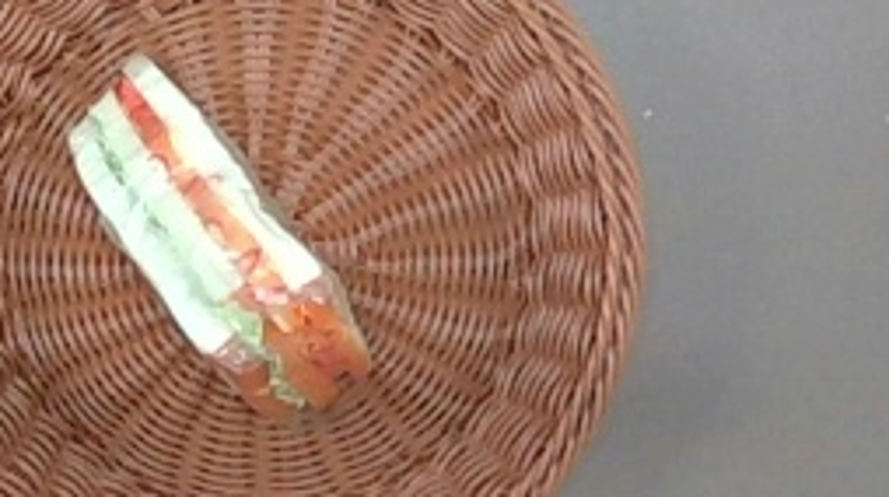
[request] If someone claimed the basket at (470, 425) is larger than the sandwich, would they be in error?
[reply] No
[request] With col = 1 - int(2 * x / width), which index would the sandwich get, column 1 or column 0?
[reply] Column 1
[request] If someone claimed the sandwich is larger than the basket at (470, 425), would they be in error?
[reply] Yes
